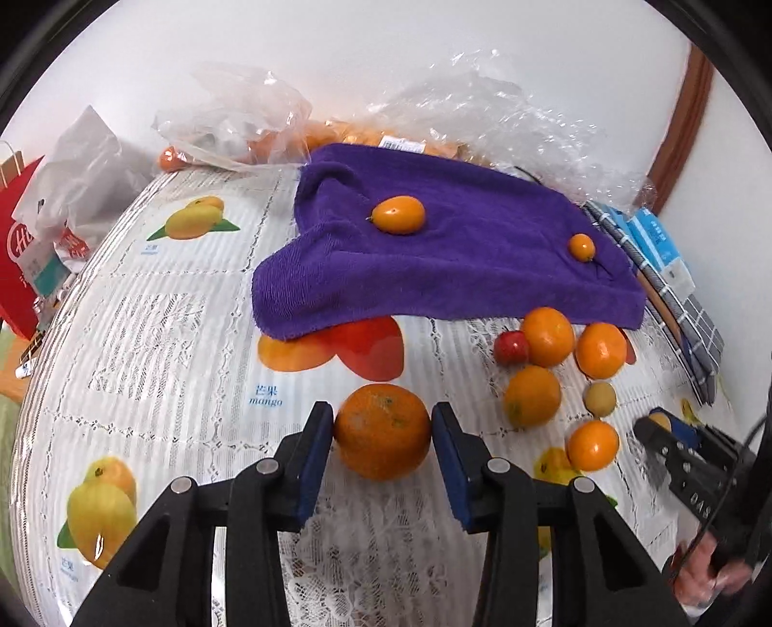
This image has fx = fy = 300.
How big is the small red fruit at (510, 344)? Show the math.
Actual span ≈ 2.2 cm
Edge pixels: (508, 330), (513, 366)
Span in the image = sqrt((513 - 508)^2 + (366 - 330)^2) = 36 px
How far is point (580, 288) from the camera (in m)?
0.192
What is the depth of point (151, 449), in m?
0.107
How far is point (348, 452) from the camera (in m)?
0.106
